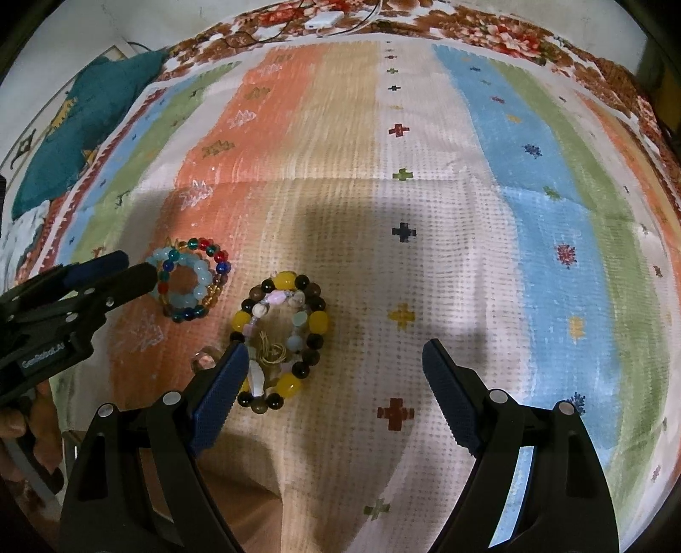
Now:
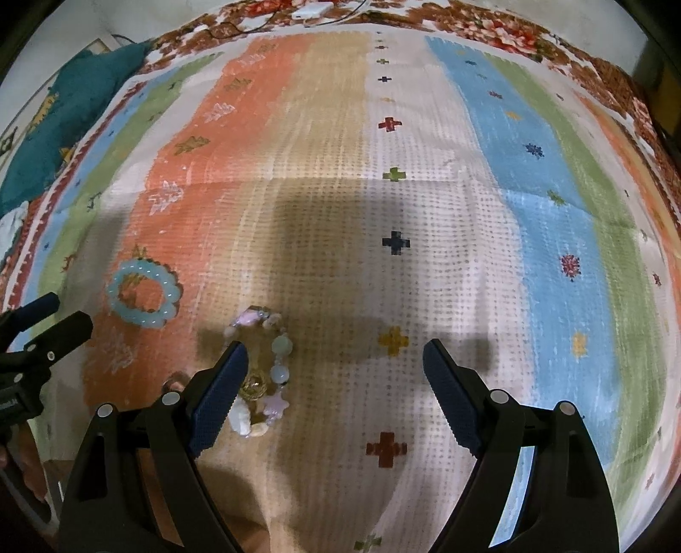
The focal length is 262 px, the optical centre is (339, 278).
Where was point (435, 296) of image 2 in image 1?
[438, 278]
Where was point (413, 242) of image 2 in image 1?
[419, 232]
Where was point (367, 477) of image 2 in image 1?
[378, 440]
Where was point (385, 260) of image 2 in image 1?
[394, 247]
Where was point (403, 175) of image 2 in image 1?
[410, 175]
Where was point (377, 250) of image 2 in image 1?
[387, 239]
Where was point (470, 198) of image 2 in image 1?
[470, 194]
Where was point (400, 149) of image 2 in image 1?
[408, 152]
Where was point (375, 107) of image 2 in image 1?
[385, 114]
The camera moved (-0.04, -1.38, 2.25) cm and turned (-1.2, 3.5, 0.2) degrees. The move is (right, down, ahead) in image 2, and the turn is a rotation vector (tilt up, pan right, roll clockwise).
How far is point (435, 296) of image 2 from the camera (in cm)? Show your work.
Same point in image 1: (438, 278)
Lens distortion: small
With the camera's turn undone = (438, 278) rotated by (1.2, -3.5, -0.2) degrees = (420, 272)
Parallax in y = 272 - 296 = -24 px
Pixels from centre = 272 - 278 = -6 px
Depth = (focal length * move down - pixels from centre * move ahead) / parallax = (262 * (-1.38) - (-6) * 2.25) / (-24) = (-361.56 - (-13.5)) / (-24) = -348.06 / (-24) = 14.5 cm
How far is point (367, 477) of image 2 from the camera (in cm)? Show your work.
Same point in image 1: (378, 440)
Lens distortion: too large to triangulate
Estimated depth ~ 10.2 cm
